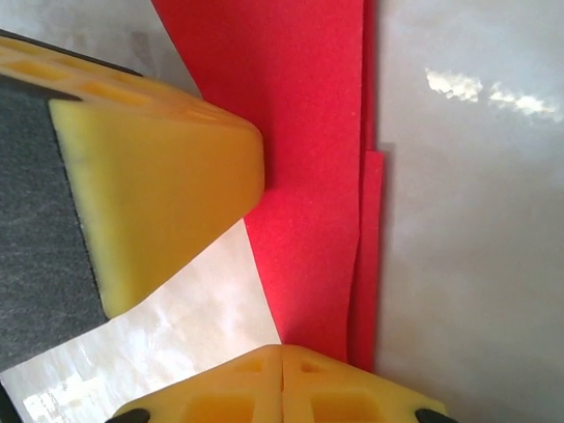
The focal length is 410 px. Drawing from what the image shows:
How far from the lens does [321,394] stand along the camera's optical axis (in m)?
0.070

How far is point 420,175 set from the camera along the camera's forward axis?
0.217ft

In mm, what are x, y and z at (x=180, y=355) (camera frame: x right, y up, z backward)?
(-32, -45, -127)

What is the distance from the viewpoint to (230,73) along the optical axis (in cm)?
8.8

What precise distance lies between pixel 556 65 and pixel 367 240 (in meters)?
0.038

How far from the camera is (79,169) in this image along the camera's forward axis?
0.172 feet

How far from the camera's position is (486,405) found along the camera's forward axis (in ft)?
0.217

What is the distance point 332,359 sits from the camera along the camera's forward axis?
0.082m

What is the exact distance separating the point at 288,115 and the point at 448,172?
0.032 m

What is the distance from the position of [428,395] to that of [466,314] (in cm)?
1.8

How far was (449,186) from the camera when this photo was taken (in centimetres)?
6.3

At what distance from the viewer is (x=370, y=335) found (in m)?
0.078

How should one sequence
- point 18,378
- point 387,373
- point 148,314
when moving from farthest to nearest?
point 18,378 > point 148,314 > point 387,373

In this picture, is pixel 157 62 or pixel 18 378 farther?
pixel 18 378

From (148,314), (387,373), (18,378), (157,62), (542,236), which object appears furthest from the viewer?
(18,378)

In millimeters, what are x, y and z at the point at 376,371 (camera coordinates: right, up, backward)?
(19, -31, -79)

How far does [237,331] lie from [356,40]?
7.5 cm

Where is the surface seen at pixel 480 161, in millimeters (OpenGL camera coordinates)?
(29, 7, -60)

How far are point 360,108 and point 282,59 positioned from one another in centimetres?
1.9

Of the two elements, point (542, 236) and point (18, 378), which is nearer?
point (542, 236)

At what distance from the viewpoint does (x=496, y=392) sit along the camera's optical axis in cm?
6.5
